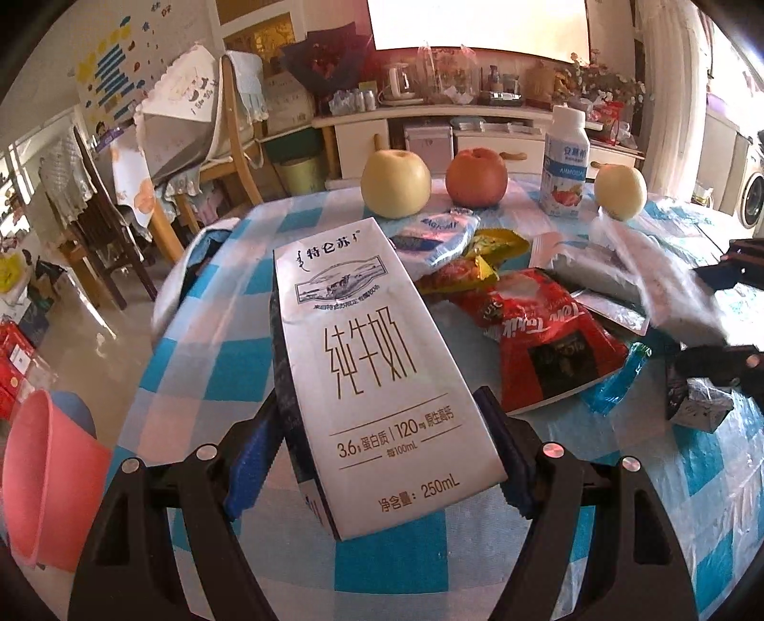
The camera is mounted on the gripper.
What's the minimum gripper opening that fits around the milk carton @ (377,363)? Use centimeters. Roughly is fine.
6
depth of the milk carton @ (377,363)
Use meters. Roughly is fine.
0.10
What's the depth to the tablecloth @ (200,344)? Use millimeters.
223
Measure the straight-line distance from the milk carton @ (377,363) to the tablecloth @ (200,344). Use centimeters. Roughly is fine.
21
